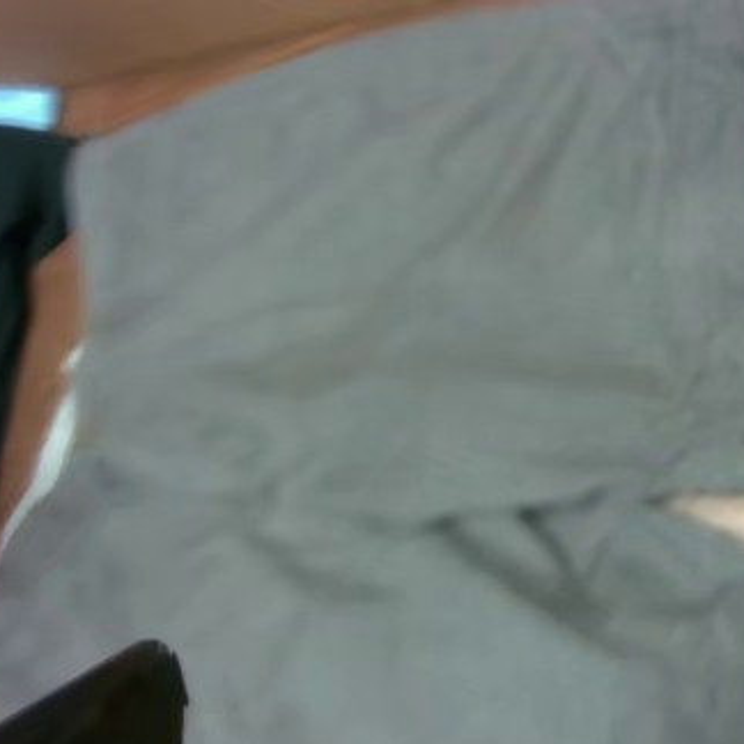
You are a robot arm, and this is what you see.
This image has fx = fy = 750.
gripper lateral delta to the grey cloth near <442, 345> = left 20 mm
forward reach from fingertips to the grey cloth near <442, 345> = 330 mm
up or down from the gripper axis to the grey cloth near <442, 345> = down
